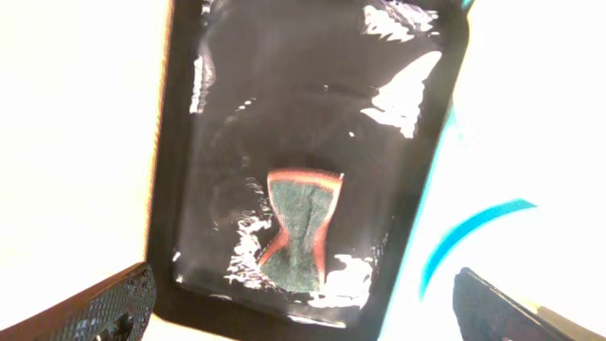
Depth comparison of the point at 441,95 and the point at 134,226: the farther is the point at 134,226.
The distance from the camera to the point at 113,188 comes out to 270 mm.
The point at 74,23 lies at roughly 245 mm from the camera.
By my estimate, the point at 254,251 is 261 mm from the camera.
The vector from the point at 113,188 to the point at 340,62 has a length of 222 mm.
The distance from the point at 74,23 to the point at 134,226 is 175 mm.
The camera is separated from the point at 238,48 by 228 mm.
